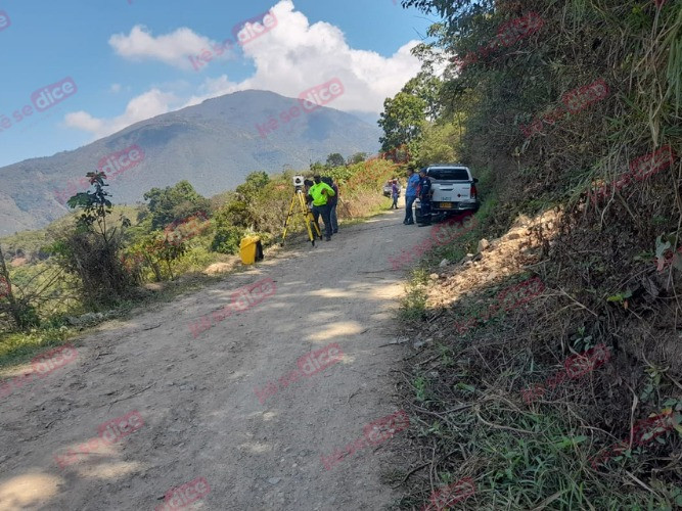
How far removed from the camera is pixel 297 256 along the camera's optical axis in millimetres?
10953

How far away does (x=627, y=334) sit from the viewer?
8.90 ft

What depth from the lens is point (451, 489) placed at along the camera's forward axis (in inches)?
97.9

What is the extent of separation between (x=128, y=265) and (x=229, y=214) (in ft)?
21.5

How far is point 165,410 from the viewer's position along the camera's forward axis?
393 centimetres

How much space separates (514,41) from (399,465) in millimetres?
5595

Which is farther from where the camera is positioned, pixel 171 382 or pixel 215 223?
pixel 215 223

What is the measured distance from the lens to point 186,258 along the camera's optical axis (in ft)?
40.0

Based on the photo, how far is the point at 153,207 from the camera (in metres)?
48.7

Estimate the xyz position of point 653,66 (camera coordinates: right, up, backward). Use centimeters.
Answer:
(144, 87, -187)

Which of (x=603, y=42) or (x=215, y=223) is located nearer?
(x=603, y=42)

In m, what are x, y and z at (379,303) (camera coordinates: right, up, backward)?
(0.60, -0.73, -6.25)

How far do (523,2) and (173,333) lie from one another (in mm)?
6297

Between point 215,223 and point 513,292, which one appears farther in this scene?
point 215,223

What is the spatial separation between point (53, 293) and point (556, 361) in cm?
799

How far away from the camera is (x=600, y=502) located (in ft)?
6.94

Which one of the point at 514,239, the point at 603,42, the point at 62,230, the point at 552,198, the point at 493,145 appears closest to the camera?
the point at 603,42

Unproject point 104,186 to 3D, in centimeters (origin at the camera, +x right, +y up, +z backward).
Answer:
(-479, 140, -833)

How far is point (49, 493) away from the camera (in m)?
2.94

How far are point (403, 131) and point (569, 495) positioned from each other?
46459 millimetres

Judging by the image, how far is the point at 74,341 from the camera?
605 centimetres

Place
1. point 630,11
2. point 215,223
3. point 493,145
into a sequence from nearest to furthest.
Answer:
point 630,11 → point 493,145 → point 215,223

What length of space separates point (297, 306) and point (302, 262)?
3.50m
